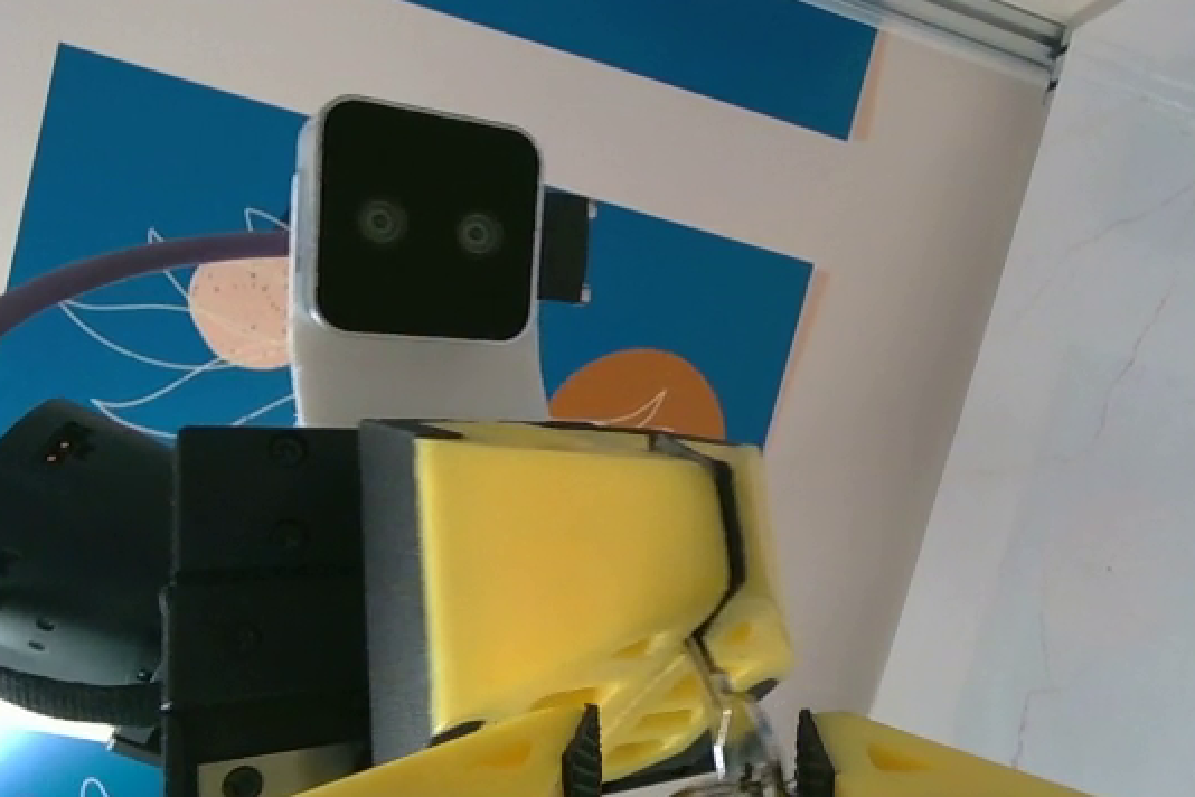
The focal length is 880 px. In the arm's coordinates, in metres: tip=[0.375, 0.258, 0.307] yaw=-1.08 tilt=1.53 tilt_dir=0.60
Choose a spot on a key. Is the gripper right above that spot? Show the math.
Key: at (726, 708)
Going straight down, the gripper lands at: (699, 749)
Error right in the picture ≈ -0.007 m (measured in the arm's xy plane; from this camera angle, the point appears right of the landing spot)
Error up in the picture ≈ 0.012 m
Picture right, in the arm's axes = (cos(yaw), sin(yaw)) = (cos(-1.08), sin(-1.08)) = (0.471, -0.882)
Picture up, in the arm's axes = (-sin(yaw), cos(yaw)) = (0.882, 0.471)
Move = error right · picture right + error up · picture up = -0.007 · (0.471, -0.882) + 0.012 · (0.882, 0.471) = (0.007, 0.012) m
Target = tip + move = (0.375, 0.258) + (0.007, 0.012) = (0.382, 0.270) m
Length of the move = √(0.007² + 0.012²) = 0.014 m
Lined up (within 0.02 m)? 0.014 < 0.02, so yes
